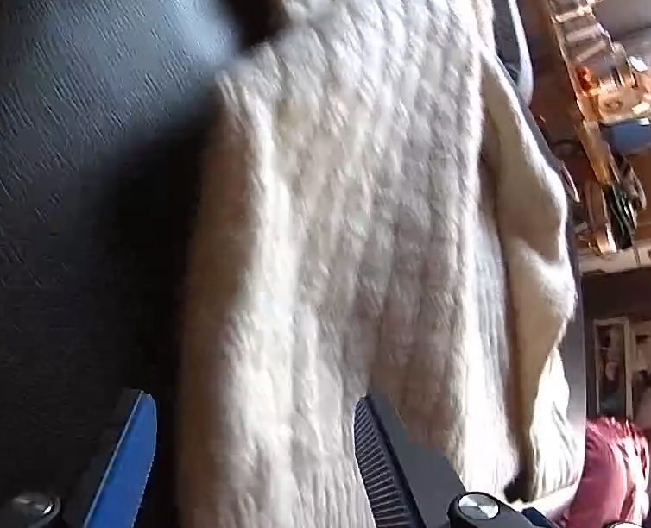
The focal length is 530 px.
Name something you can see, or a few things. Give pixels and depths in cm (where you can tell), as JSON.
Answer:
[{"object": "cream knit sweater", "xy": [343, 191]}, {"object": "cluttered shelf", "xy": [602, 105], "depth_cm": 152.3}]

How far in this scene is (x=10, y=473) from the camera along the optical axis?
0.386 ft

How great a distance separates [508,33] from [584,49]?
58.0 cm

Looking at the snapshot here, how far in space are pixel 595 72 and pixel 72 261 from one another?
156.9 cm

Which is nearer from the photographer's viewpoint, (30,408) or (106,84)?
(30,408)

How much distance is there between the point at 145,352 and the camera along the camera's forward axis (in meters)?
0.16

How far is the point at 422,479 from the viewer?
3.56 inches

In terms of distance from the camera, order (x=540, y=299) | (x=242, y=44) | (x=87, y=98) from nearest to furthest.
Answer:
(x=87, y=98), (x=242, y=44), (x=540, y=299)

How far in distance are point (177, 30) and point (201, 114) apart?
3.6cm

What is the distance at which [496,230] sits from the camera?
387 mm

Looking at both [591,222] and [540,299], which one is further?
[591,222]

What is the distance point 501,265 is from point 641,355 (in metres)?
2.80

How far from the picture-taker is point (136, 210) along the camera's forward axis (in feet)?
0.54

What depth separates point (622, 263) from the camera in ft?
7.49

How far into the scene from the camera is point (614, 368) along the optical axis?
254.8cm

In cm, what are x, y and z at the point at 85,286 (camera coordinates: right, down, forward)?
(-7.1, 0.7, 14.7)

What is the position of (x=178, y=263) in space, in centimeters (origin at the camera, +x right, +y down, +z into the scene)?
(-5.0, 0.0, 17.7)

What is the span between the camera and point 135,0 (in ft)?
0.57
